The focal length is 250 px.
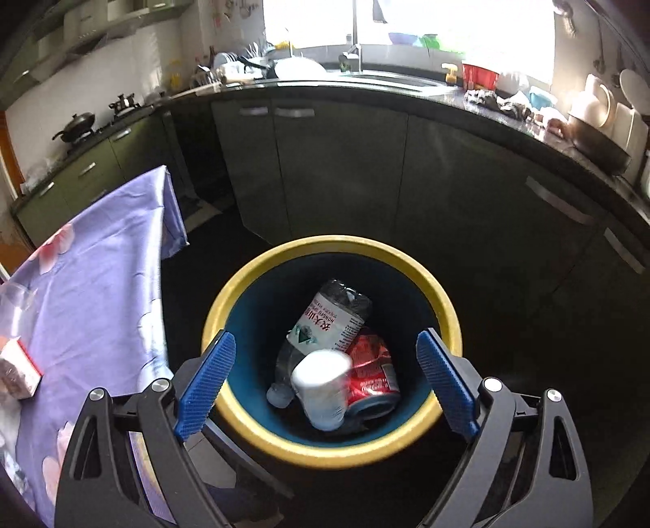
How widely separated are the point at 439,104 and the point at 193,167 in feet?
4.717

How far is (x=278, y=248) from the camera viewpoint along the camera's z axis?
275 mm

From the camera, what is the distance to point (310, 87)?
1.535ft

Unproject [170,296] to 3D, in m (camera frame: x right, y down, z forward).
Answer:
(-0.752, 0.143, 1.077)

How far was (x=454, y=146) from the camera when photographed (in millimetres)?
356

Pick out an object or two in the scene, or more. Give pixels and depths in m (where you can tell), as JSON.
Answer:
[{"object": "white pill bottle", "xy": [320, 390], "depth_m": 0.212}, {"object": "clear water bottle", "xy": [329, 320]}, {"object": "red can", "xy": [374, 375], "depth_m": 0.266}, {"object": "yellow-rimmed bin", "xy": [331, 452], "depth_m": 0.140}]

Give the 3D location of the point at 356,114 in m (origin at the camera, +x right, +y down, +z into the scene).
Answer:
(0.072, -0.320, 0.447)

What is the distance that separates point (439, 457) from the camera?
1.731 ft

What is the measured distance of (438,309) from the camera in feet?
0.713

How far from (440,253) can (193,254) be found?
48.03 inches

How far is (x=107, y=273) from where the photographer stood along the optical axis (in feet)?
0.667

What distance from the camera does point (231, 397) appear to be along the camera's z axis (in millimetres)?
176

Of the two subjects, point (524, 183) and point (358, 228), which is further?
point (358, 228)

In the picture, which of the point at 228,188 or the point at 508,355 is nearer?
the point at 508,355

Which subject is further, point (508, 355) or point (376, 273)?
point (508, 355)

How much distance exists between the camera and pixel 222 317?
0.744 feet

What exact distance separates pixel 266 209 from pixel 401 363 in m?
0.852

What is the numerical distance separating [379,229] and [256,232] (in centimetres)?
74.8
